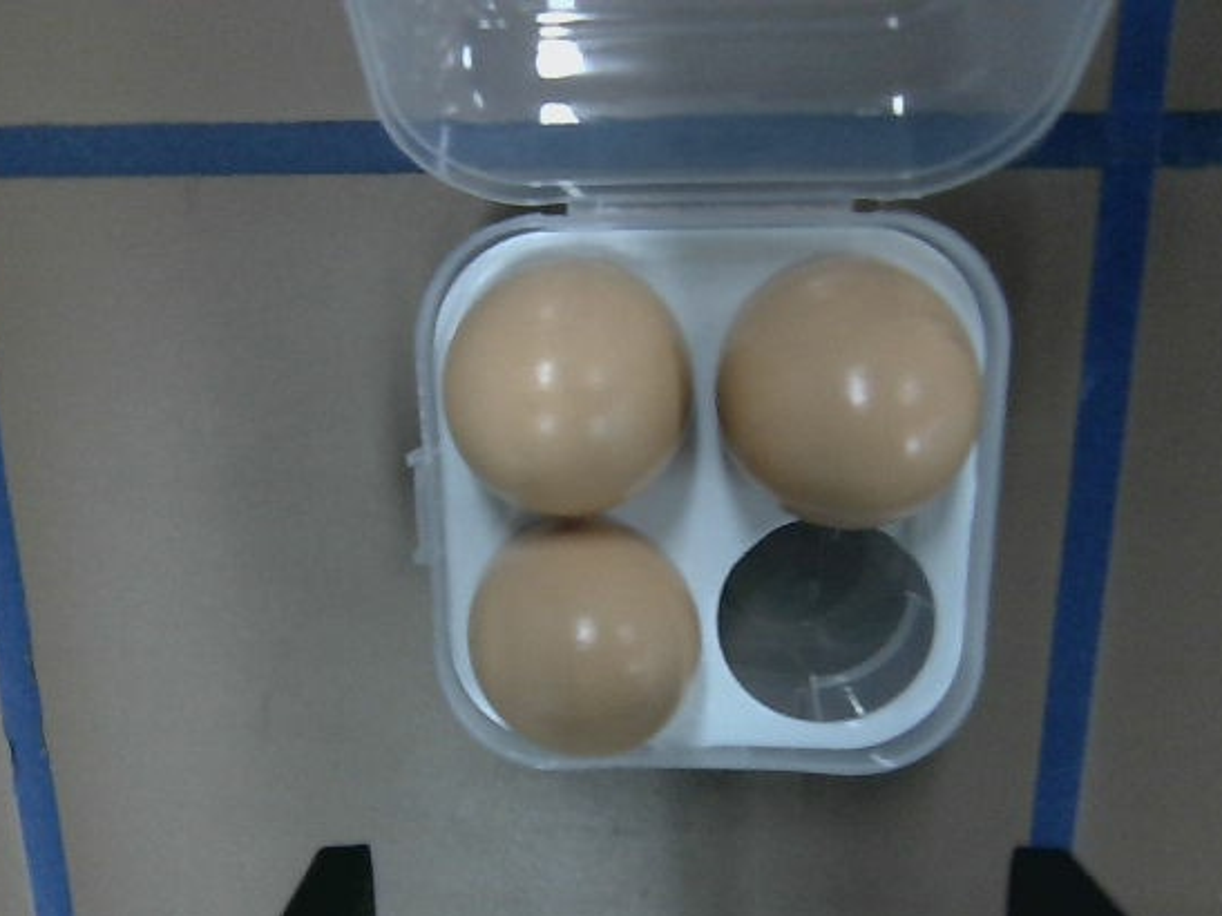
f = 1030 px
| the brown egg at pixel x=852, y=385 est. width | 4.4 centimeters |
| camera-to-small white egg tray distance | 19.1 centimeters |
